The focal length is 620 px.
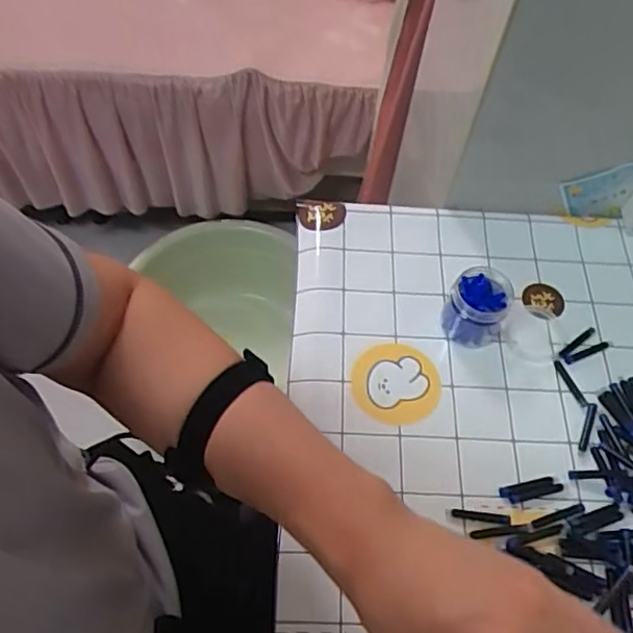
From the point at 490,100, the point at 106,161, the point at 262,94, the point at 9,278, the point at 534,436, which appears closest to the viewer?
the point at 9,278

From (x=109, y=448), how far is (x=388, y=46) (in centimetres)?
80.5

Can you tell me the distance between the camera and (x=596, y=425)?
53.7cm

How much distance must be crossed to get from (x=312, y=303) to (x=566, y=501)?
27.5cm

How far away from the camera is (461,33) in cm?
113.3

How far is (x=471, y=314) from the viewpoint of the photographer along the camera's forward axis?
0.533 m

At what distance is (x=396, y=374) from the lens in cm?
55.0

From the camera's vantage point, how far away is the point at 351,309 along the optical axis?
0.582m

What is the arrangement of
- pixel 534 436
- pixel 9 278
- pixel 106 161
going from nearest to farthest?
pixel 9 278, pixel 534 436, pixel 106 161

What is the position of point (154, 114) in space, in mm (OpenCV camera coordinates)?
(-296, -370, 1136)

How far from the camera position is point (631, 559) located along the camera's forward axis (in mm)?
479

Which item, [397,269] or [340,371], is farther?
[397,269]

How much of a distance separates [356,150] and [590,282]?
63.1 cm

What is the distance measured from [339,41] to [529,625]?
1.062 m

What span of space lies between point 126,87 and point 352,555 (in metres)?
0.997

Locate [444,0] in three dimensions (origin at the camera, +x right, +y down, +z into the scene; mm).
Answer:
(243, -601, 1184)

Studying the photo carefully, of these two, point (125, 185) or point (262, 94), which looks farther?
point (125, 185)

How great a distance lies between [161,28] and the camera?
3.949 ft

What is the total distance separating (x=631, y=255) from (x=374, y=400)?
32.4 centimetres

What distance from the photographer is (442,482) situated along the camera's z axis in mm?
508

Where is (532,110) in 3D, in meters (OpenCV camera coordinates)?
(0.207, -0.197, 0.595)

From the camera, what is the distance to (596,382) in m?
0.558
